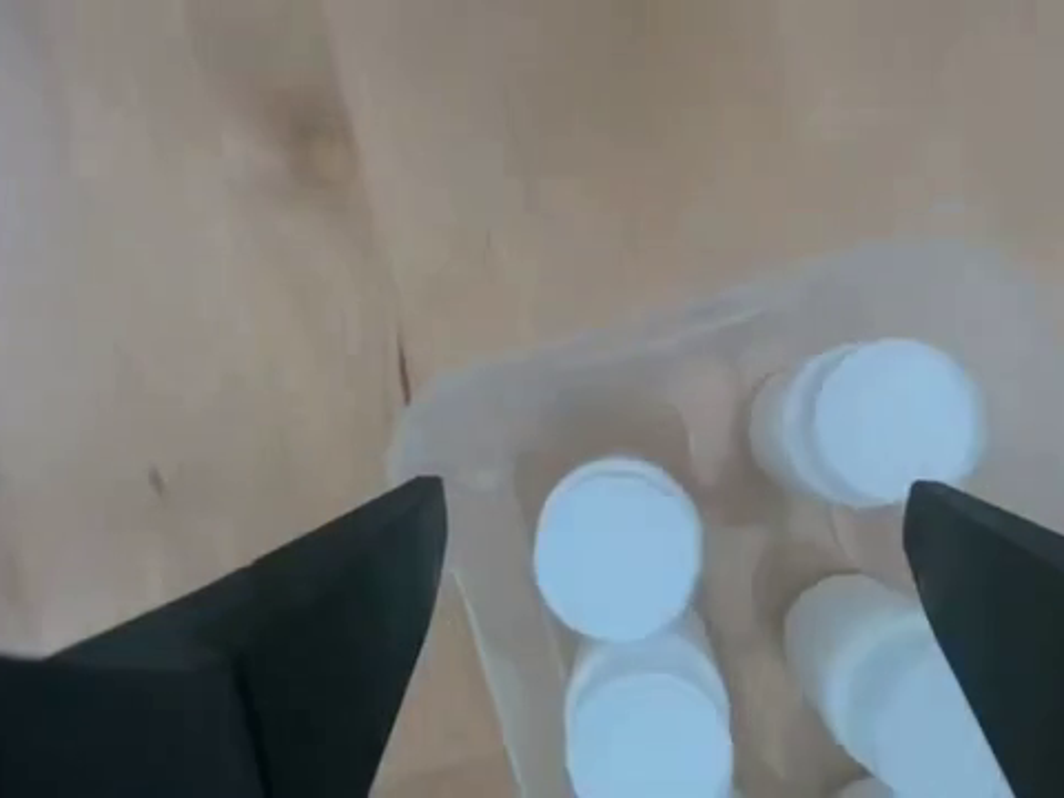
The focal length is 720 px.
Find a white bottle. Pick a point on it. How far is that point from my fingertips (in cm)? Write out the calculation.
Where the fingertips would meet: at (679, 518), depth: about 10.9 cm
White bottle: at (867, 420), depth: about 15.4 cm
Forward = object depth - fingertip depth = 15.4 - 10.9 = 4.5 cm
Right of the fingertips: about 4.5 cm
Down from the fingertips: about -1.3 cm
Straight-line distance = sqrt(forward^2 + right^2 + down^2) = sqrt(4.5^2 + 4.5^2 + (-1.3)^2) = 6.5 cm
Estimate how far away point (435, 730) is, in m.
0.224
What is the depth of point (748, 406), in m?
0.221
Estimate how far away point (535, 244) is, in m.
0.223
